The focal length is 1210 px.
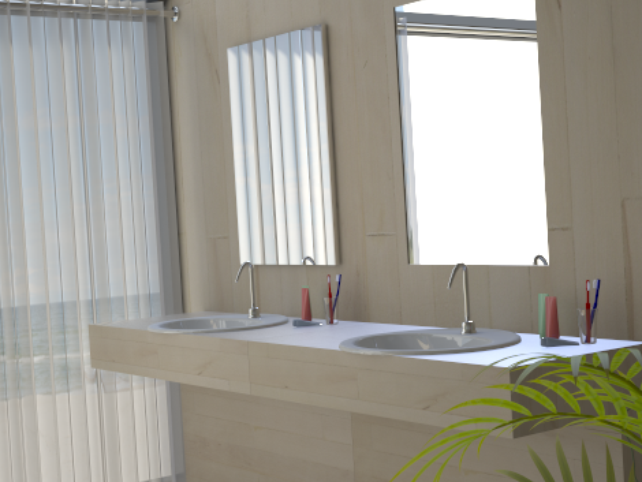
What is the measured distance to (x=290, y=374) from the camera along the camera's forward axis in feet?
12.2

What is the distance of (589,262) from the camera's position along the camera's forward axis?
11.2ft

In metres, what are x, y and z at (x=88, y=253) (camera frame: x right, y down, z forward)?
(-0.95, 0.05, 4.98)

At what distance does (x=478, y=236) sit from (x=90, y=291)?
6.18 feet

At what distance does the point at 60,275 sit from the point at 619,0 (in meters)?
2.60

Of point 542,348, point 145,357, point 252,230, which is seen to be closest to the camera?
point 542,348

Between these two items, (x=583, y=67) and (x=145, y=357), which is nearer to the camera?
(x=583, y=67)

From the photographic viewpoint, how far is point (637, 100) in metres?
3.23

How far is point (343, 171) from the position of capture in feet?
14.2

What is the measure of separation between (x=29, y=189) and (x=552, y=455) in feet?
8.13

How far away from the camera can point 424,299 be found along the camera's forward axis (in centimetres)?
401

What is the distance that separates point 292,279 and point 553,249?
138 centimetres

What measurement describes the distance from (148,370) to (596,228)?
6.17 ft

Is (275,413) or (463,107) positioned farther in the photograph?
(275,413)

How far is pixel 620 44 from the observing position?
326cm

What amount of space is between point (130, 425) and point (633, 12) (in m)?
2.83

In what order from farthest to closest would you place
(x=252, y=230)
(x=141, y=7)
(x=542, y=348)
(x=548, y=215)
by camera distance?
(x=141, y=7)
(x=252, y=230)
(x=548, y=215)
(x=542, y=348)

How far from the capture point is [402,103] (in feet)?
13.3

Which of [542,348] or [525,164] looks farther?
[525,164]

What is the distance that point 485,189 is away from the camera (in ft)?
12.3

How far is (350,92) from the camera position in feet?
14.0

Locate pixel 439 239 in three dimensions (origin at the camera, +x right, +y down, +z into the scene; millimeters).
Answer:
(387, -4, 3936)

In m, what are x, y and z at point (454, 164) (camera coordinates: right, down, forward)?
(0.43, -0.24, 3.85)
